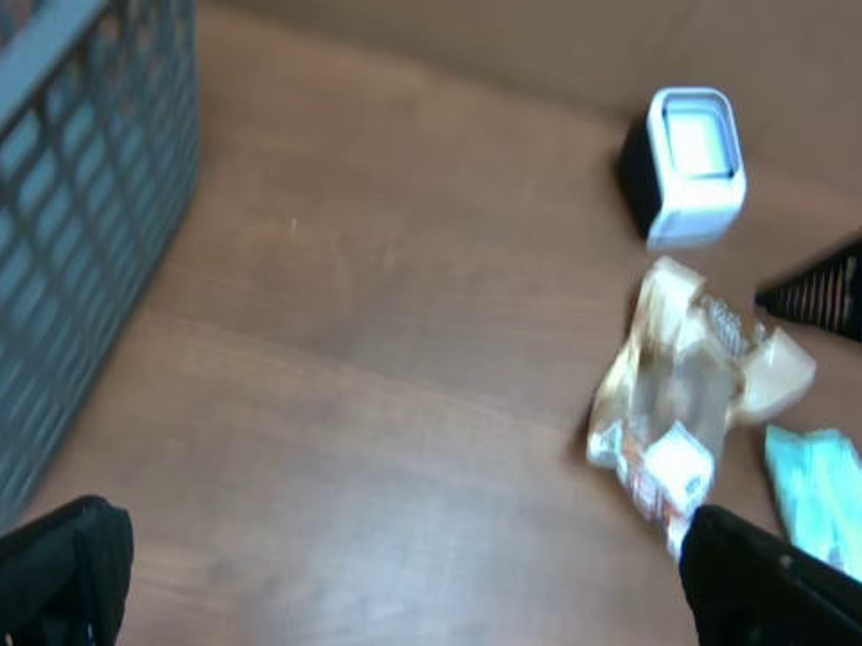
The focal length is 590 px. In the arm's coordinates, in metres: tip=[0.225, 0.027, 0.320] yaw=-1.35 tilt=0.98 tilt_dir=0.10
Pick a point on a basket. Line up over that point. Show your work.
Basket: at (6, 209)
Where the gripper would land: (306, 619)
Offset right in the picture ≈ -0.144 m
Offset up in the picture ≈ 0.139 m
Picture right, in the arm's axes = (cos(yaw), sin(yaw)) = (cos(-1.35), sin(-1.35)) = (0.219, -0.976)
Picture up, in the arm's axes = (-sin(yaw), cos(yaw)) = (0.976, 0.219)
Move = offset right × picture right + offset up × picture up = -0.144 × (0.219, -0.976) + 0.139 × (0.976, 0.219) = (0.104, 0.171) m
New position = tip + move = (0.225, 0.027) + (0.104, 0.171) = (0.329, 0.198) m
Length of the move = √(0.104² + 0.171²) = 0.200 m
Already lined up (within 0.02 m)? 0.200 ≥ 0.02, so no
